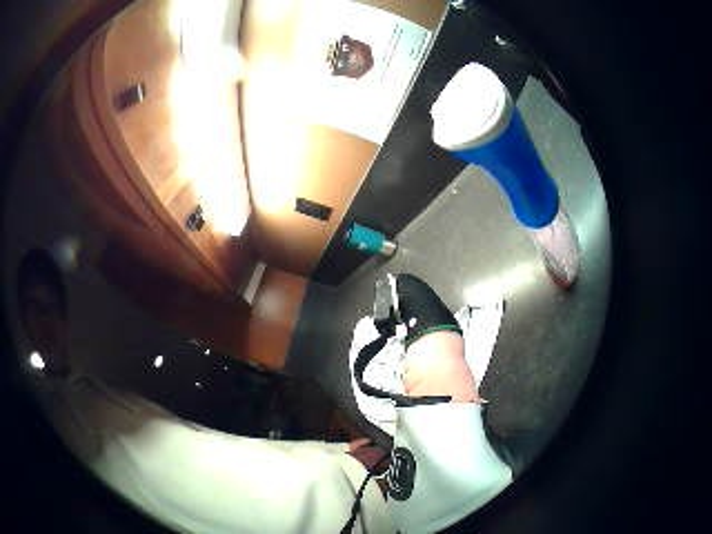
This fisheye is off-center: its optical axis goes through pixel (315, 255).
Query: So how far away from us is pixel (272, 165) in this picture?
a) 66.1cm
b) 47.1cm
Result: b
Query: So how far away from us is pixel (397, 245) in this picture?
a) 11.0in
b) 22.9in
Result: b
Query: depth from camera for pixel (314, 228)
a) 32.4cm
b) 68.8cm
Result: b
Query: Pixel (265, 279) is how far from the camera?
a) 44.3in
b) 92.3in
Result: a
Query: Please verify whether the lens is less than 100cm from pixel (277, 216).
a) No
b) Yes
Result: b
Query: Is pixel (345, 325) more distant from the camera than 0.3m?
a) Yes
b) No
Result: a
